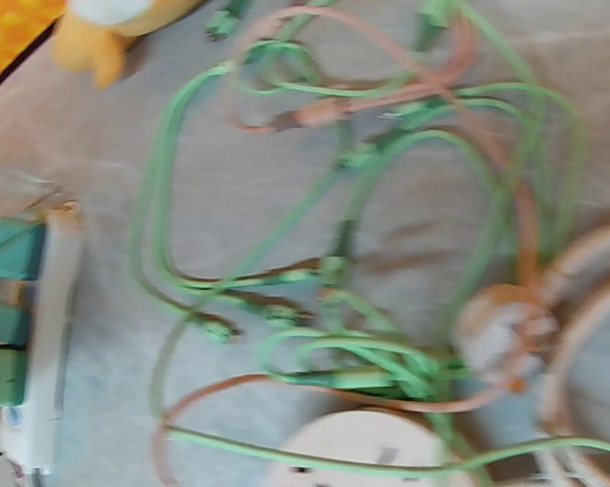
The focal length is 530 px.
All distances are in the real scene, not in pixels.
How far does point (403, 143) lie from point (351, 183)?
0.03 metres

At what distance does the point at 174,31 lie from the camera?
0.36 meters

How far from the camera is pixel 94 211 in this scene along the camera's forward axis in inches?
14.39

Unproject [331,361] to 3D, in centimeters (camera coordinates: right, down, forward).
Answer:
(1.3, 5.5, 24.4)

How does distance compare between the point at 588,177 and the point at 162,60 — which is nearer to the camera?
the point at 588,177

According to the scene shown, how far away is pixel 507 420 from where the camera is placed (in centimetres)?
19.7

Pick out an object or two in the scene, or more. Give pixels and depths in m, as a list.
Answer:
- white power strip [50,346]: 0.342 m

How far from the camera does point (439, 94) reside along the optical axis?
0.24 metres

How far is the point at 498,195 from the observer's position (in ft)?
0.72

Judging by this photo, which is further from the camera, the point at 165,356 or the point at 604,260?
the point at 165,356

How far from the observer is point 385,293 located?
0.780ft

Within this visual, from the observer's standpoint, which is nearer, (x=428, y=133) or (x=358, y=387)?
(x=358, y=387)

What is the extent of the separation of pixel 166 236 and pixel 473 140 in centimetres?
18.7

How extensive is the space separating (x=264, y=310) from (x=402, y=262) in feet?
0.24

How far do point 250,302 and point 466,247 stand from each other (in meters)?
0.11

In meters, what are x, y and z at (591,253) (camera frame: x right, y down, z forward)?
(0.112, 0.000, 0.186)

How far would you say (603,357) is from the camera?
0.18 meters

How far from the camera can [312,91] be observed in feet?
0.92
